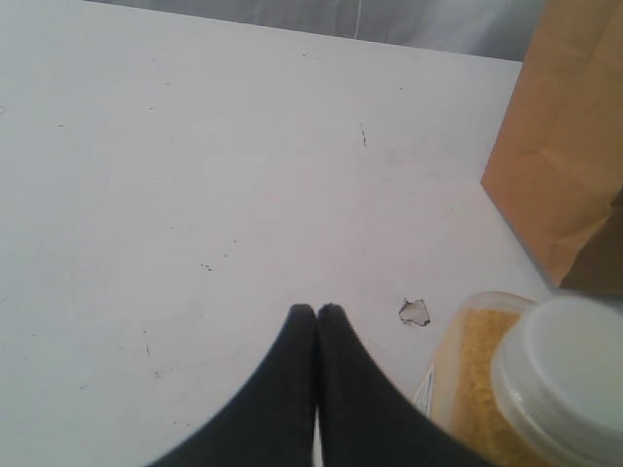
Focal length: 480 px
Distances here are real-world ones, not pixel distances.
Pixel <487, 381> and pixel <68, 340> sit about 0.233 m from each other.
Comparing how far pixel <480, 71> and pixel <73, 422> are from the camera, the nearer is pixel <73, 422>.
Along the camera's viewing axis, pixel <358, 30> is 0.760 m out.
Comparing how far pixel <68, 340> and pixel <299, 261> are from the camera, the farther is pixel <299, 261>.
The z-distance from the camera to pixel <275, 271> is 0.338 m.
Pixel <487, 381> is at a depth of 0.142 m.
Pixel <299, 261> and pixel <480, 71> are 0.457 m apart.
